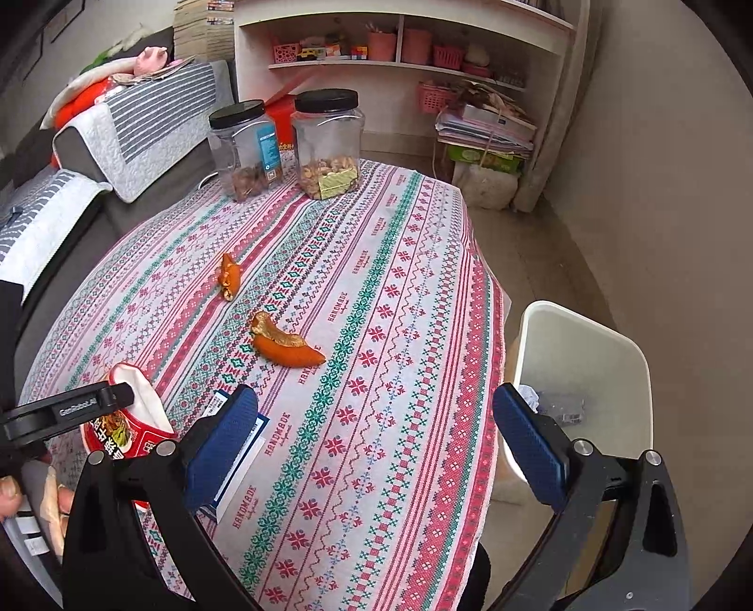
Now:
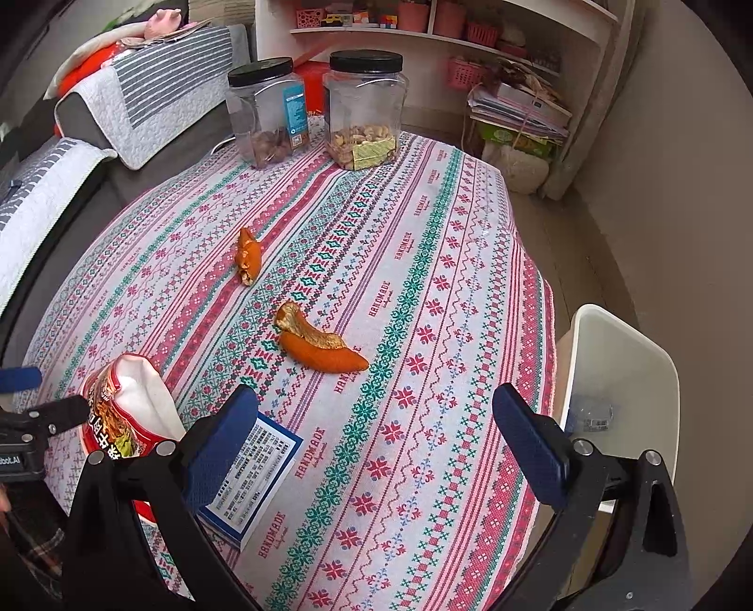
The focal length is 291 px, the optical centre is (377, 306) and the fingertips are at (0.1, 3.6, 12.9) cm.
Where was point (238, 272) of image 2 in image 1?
[221, 290]
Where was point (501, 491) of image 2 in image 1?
[451, 469]
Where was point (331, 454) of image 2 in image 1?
[294, 434]
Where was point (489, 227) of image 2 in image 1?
[440, 240]
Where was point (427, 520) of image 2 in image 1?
[380, 494]
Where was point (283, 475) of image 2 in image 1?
[254, 453]
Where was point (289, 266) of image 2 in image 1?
[263, 284]
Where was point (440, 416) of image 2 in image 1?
[389, 401]
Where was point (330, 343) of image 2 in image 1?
[294, 343]
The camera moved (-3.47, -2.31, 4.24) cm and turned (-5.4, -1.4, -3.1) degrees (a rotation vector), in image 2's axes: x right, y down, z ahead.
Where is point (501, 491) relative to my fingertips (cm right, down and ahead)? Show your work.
In image 1: (451, 469)
Lens distortion: too large to triangulate
Depth ≈ 17.1 cm
Right of the camera ≈ 9.4 cm
Down from the camera ≈ 13.9 cm
From the fingertips = (right, down, depth) − fingertips = (9.4, 13.9, 17.1) − (0.1, 3.6, 12.9) = (9.3, 10.3, 4.2) cm
If I closed now, would that point be between the fingertips? no
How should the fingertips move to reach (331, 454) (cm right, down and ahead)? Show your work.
In image 1: (294, 434)
Lens distortion: large, but it has little effect on this depth
Corrected for the turn = (294, 434) rotated by (5.4, 1.4, 3.1) degrees = (299, 398)
Parallax in y = 398 − 454 = -56 px
Pixels from centre = 398 − 306 = 92 px
Depth = (focal length × move down − pixels from centre × move ahead) / parallax = (291 × (-2.31) − 92 × 4.24) / (-56) = (-672.21 − 390.08) / (-56) = -1062.29 / (-56) = 19.0 cm
Right of the camera ≈ -3.3 cm
Down from the camera ≈ 10.8 cm
From the fingertips = (right, down, depth) − fingertips = (-3.3, 10.8, 19.0) − (0.1, 3.6, 12.9) = (-3.4, 7.2, 6.1) cm
If I closed now, would that point be between the fingertips? no
